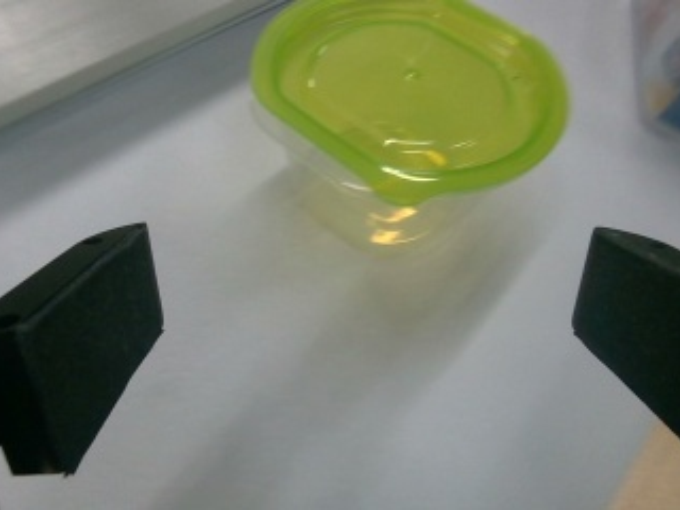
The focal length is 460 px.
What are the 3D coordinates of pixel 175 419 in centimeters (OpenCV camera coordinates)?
(-5.2, 5.2, 14.5)

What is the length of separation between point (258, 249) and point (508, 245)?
0.342 ft

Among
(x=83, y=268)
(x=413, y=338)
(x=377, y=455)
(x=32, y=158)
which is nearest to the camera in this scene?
(x=83, y=268)

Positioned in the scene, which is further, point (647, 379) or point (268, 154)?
point (268, 154)

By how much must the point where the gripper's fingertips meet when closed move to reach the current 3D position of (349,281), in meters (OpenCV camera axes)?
(-0.005, 0.008, 0.066)

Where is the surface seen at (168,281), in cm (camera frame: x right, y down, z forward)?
(-6.3, 1.0, 17.0)

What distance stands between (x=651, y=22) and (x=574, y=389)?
261mm

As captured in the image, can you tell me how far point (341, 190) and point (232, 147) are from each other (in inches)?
2.12

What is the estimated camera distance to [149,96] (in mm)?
219

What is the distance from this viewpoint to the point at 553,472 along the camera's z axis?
0.148 meters

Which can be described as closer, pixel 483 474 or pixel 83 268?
pixel 83 268

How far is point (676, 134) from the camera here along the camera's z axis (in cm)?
24.5

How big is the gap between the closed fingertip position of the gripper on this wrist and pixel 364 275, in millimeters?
69

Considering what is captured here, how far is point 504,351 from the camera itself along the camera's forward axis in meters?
0.169

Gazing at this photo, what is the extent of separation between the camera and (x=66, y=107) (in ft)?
0.681

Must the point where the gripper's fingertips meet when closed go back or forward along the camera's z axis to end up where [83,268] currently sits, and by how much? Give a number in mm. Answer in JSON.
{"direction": "back", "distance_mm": 37}

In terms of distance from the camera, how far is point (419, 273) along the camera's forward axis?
0.183 metres

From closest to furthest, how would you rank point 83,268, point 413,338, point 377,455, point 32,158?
1. point 83,268
2. point 377,455
3. point 413,338
4. point 32,158

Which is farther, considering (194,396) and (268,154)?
(268,154)

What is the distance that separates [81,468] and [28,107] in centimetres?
15.1

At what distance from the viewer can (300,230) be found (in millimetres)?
188

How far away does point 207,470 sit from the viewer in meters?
0.138

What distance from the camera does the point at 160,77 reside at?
227mm

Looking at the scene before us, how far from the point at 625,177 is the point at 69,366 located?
0.800ft

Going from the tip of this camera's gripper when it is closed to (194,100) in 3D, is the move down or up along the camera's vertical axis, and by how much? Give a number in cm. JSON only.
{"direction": "up", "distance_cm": 7.6}

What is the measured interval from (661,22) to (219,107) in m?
0.270

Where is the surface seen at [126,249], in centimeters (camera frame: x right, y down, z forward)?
(-3.9, -0.1, 8.4)
